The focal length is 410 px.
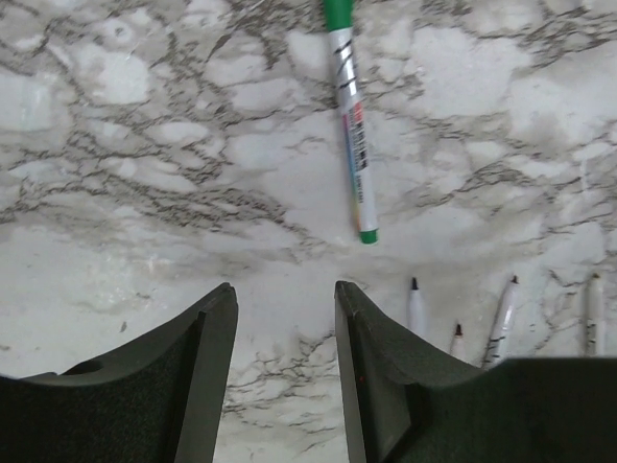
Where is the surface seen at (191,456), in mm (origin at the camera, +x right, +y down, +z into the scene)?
(-25, 49, 87)

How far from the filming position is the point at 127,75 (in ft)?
0.56

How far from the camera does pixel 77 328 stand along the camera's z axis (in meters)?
0.20

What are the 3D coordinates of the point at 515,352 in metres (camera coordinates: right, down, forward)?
(0.133, 0.078, 0.261)

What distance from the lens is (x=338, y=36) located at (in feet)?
0.59

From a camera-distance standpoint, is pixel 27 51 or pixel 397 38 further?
pixel 397 38

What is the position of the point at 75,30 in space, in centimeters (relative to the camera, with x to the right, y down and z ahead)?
(-9.3, -8.0, 16.3)

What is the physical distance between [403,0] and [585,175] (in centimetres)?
14.3

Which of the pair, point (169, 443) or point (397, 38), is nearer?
point (169, 443)

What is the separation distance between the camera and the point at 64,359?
0.660ft

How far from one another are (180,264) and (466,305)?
0.16m

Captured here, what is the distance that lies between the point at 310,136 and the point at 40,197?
0.407 feet

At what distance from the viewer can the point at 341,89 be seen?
0.19 m

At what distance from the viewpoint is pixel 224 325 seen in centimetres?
12.4

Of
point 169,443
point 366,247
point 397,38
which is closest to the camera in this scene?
point 169,443

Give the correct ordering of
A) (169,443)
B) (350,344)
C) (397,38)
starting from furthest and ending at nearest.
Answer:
(397,38) → (350,344) → (169,443)

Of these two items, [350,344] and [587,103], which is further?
[587,103]

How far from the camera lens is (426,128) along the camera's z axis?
0.674ft

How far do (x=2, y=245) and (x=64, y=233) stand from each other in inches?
1.04

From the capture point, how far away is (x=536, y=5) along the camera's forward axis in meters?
0.20

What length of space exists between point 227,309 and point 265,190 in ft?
0.27

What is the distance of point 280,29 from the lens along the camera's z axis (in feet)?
0.59

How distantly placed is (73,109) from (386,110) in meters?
0.14
